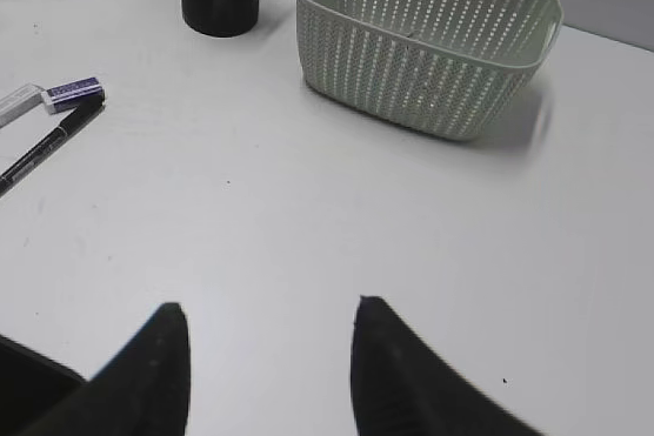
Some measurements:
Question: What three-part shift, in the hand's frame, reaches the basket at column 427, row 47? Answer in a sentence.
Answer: Along the gripper's own axes, the basket at column 427, row 47 is offset from the fingertips by 11.8 cm right, 1.7 cm up and 33.6 cm forward.

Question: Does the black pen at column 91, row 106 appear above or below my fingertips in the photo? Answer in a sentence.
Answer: In the photo, the black pen at column 91, row 106 is above the fingertips.

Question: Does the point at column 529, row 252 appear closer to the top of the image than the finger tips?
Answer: Yes.

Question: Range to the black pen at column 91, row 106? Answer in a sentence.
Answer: The black pen at column 91, row 106 has a depth from the camera of 47.4 cm.

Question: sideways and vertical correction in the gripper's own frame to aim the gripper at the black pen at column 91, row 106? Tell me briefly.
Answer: Move 14.3 cm left and 3.4 cm down.

